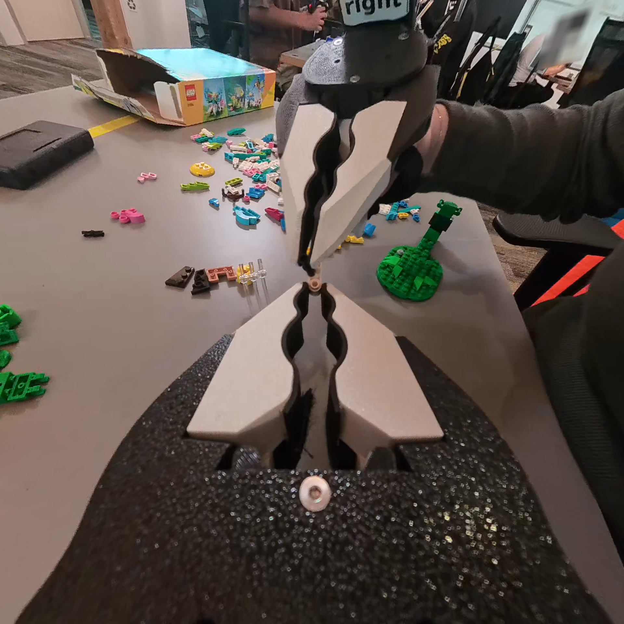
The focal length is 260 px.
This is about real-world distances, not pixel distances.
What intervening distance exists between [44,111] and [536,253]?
2.391 meters

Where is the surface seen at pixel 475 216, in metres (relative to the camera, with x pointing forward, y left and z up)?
(0.410, -0.257, 0.150)

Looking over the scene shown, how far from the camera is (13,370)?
0.531 feet

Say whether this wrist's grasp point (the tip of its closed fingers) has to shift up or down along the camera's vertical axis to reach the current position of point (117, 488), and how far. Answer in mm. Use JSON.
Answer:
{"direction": "down", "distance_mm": 51}

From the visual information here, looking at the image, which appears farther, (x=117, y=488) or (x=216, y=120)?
(x=216, y=120)

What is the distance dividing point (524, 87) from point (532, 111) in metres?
4.578

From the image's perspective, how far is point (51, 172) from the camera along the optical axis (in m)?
0.296

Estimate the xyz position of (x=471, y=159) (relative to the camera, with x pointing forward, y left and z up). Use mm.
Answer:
(242, -148, 141)

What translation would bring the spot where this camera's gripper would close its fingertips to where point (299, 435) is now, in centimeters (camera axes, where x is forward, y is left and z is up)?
(1.4, 0.8, -9.3)

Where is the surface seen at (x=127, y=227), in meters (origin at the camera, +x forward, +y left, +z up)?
(0.263, 0.185, 0.085)

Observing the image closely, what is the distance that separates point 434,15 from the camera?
1894 mm

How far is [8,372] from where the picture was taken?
15.3cm

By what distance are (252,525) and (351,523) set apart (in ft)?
0.057

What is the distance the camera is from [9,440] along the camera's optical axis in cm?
14.0

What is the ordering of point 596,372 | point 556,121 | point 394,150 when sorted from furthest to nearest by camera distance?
1. point 556,121
2. point 596,372
3. point 394,150

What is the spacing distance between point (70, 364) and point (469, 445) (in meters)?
0.222

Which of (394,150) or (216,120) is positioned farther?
(216,120)

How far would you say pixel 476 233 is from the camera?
375 millimetres

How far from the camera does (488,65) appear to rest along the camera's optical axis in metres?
2.464

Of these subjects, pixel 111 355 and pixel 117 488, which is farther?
pixel 111 355

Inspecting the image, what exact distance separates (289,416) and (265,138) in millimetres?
516

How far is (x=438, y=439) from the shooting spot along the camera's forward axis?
0.209 ft

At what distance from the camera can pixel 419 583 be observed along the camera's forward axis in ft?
0.131

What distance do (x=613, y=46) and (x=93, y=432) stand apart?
2.969 meters

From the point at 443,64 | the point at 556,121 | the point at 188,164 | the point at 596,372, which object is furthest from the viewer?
the point at 443,64

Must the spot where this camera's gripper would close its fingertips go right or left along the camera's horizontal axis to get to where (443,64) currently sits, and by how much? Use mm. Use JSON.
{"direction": "right", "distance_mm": 1136}

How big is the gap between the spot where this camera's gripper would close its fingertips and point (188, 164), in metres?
0.335
